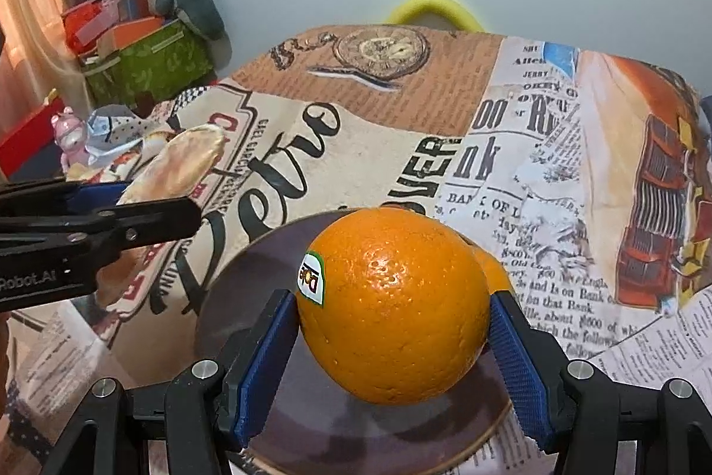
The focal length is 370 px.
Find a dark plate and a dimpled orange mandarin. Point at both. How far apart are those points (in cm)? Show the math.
Dark plate: pixel (322, 433), depth ≈ 16.0 cm
Dimpled orange mandarin: pixel (401, 324), depth ≈ 9.2 cm
Offset across the image ≈ 9.4 cm
Depth offset = 16.0 − 9.2 = 6.8 cm
Total distance = √(offset across the image² + depth offset²) = √(9.4² + 6.8²) = 11.6 cm
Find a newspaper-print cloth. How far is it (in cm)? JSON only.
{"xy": [565, 159], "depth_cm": 30.2}
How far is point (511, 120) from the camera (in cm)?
34.3
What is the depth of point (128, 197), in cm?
14.9
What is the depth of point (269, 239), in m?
0.250
